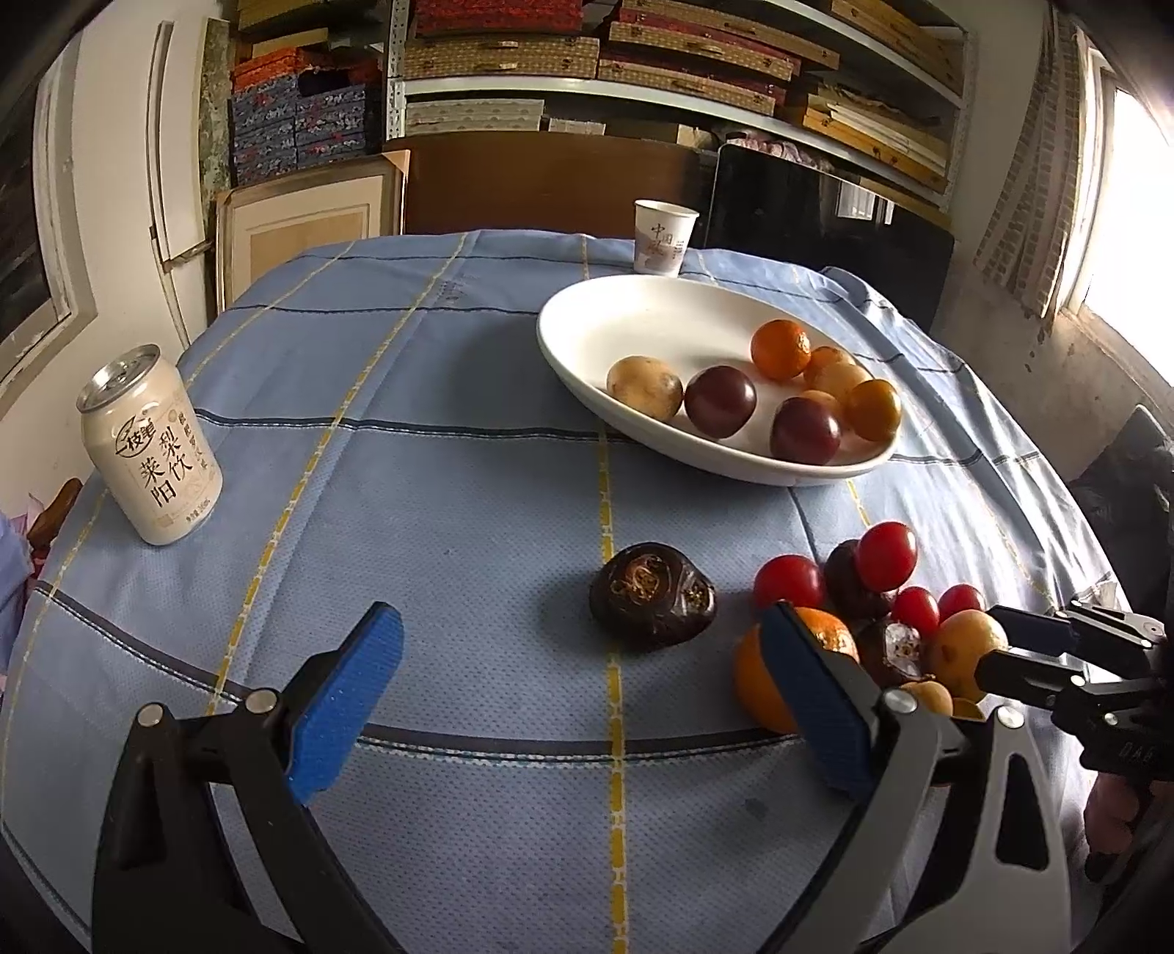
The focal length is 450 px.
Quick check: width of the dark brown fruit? 45 millimetres
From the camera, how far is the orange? 134 millimetres
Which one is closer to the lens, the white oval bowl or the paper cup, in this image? The white oval bowl
